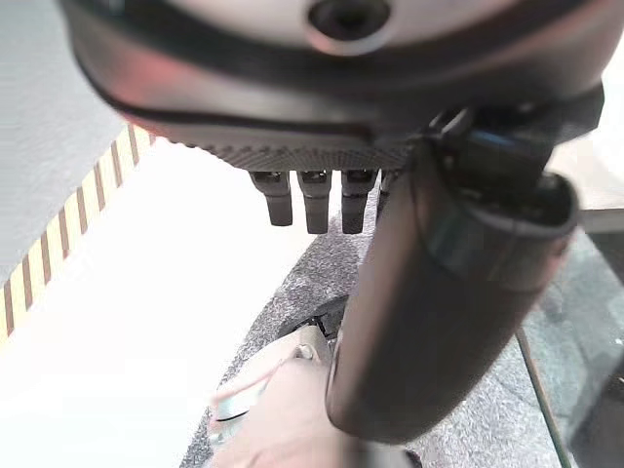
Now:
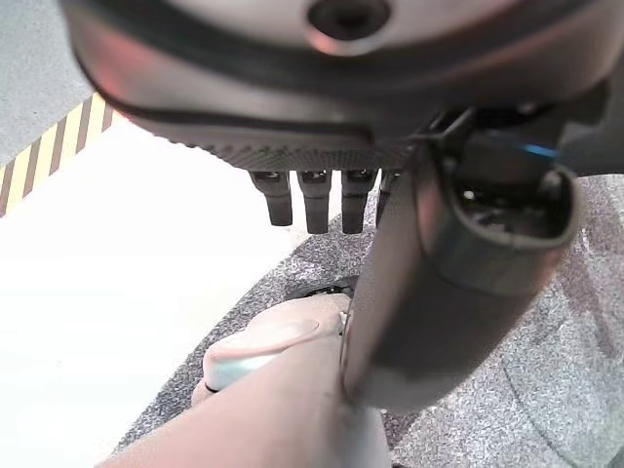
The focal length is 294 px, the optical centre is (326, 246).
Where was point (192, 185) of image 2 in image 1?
[174, 263]
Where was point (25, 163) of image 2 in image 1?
[23, 281]
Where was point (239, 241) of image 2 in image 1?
[225, 300]
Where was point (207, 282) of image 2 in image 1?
[206, 342]
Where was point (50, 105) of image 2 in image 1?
[31, 225]
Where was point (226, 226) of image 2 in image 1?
[211, 290]
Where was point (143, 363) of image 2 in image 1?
[170, 425]
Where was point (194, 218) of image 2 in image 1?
[182, 291]
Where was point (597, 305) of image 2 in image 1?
hidden
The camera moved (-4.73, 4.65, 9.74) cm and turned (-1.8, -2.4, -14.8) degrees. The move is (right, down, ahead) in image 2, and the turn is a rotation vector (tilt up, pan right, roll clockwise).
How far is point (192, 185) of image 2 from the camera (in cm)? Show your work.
Same point in image 1: (174, 263)
Lens distortion: small
Without the rotation = (174, 263) rotated by (1.8, 2.4, 14.8) degrees = (191, 217)
Shift in y = 217 - 185 = 32 px
Pixels from centre = 217 - 246 = -29 px
Depth = (focal length * move down - pixels from centre * move ahead) / shift = (294 * 4.65 - (-29) * 9.74) / 32 = (1367.1 - (-282.46)) / 32 = 1649.56 / 32 = 51.5 cm
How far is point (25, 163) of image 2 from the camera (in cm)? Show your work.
Same point in image 1: (23, 281)
Lens distortion: small
Without the rotation = (23, 281) rotated by (1.8, 2.4, 14.8) degrees = (49, 197)
Shift in y = 197 - 163 = 34 px
Pixels from centre = 197 - 246 = -49 px
Depth = (focal length * move down - pixels from centre * move ahead) / shift = (294 * 4.65 - (-49) * 9.74) / 34 = (1367.1 - (-477.26)) / 34 = 1844.36 / 34 = 54.2 cm
